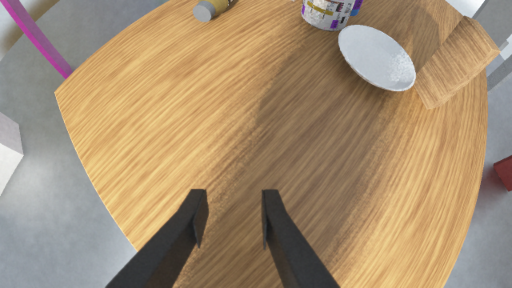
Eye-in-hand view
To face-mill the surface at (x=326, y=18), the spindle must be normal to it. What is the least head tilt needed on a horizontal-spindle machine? 0 degrees
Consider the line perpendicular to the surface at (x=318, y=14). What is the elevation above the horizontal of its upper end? 0 degrees
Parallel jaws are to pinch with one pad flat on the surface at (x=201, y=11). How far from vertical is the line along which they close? 90 degrees
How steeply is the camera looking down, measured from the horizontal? 69 degrees
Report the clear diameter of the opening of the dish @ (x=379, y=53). 12 centimeters
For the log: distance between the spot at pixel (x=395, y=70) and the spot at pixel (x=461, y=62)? 10 centimeters
